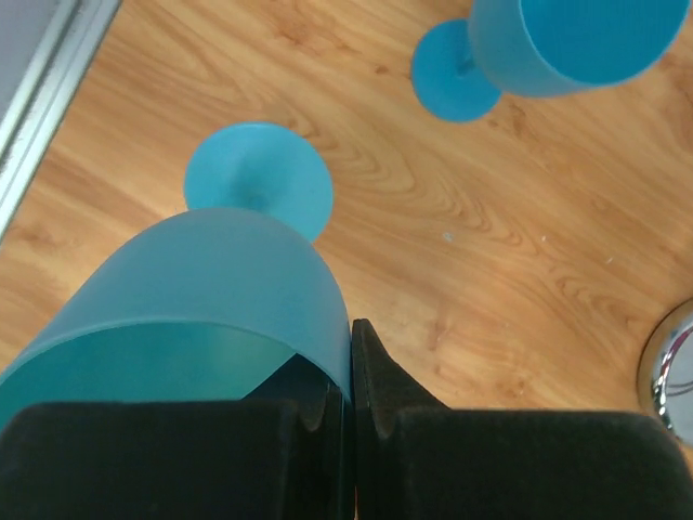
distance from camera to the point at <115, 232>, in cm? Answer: 34.1 centimeters.
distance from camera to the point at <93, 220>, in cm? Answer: 33.8 centimeters.
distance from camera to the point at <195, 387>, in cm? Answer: 14.1 centimeters.
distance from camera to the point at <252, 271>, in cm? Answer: 10.4 centimeters.
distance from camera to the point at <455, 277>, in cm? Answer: 37.7 centimeters.
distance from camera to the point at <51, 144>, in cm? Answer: 32.8 centimeters.
